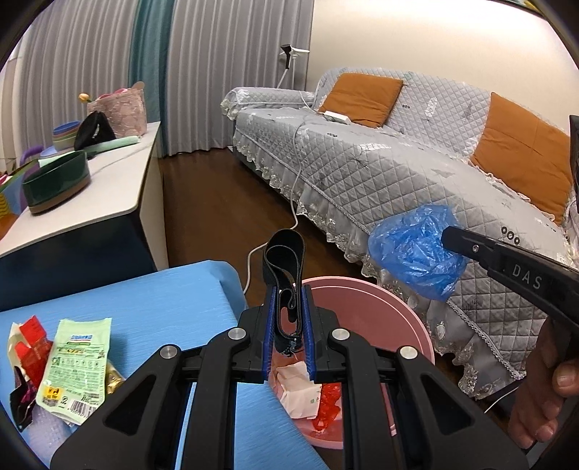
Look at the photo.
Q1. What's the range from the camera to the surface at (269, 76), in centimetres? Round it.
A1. Its depth is about 173 centimetres.

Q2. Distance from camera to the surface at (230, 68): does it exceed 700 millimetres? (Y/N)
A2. Y.

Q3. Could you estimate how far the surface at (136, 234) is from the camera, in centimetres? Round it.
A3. About 22 centimetres from the camera.

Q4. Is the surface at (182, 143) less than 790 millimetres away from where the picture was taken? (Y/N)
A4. N.

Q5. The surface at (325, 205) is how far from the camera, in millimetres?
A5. About 735 millimetres.

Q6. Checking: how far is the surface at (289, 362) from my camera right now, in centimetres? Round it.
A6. I'd say 39 centimetres.

